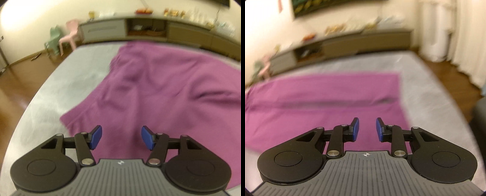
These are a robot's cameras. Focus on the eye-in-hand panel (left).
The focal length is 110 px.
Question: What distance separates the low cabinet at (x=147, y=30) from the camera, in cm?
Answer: 114.2 centimeters

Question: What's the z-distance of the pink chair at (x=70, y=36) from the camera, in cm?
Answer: 131.7 centimeters

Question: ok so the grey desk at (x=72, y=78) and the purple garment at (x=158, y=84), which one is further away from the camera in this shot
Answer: the grey desk

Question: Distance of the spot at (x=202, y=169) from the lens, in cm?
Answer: 4.6 centimeters

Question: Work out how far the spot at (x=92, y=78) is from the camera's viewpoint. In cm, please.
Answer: 27.2 centimeters

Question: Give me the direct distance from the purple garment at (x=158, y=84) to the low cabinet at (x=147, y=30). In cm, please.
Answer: 127.8 centimeters

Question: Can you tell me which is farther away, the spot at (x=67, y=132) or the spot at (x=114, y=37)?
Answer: the spot at (x=114, y=37)

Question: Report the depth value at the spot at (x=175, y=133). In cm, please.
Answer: 15.7 centimeters

